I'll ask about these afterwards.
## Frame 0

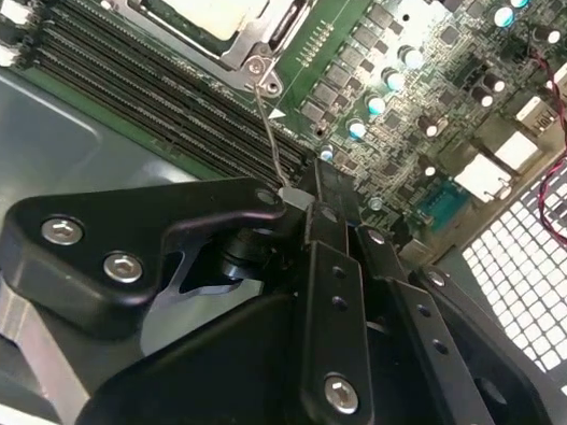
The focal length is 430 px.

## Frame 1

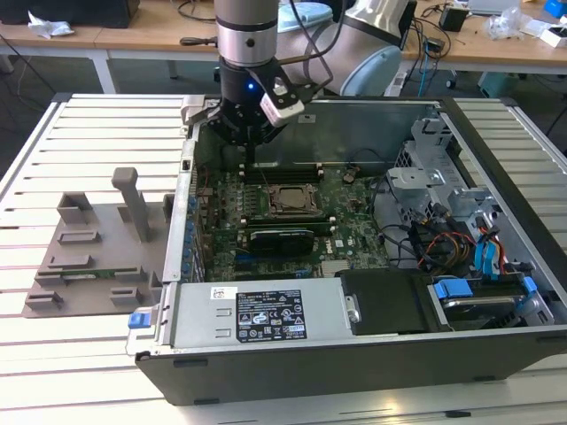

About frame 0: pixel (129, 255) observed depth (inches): 2.9
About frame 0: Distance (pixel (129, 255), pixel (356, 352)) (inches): 1.7
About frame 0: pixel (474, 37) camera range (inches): 7.6
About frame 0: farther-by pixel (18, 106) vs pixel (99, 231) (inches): 5.1
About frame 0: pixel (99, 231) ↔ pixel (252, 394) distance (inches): 1.5
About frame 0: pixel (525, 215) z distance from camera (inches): 7.3
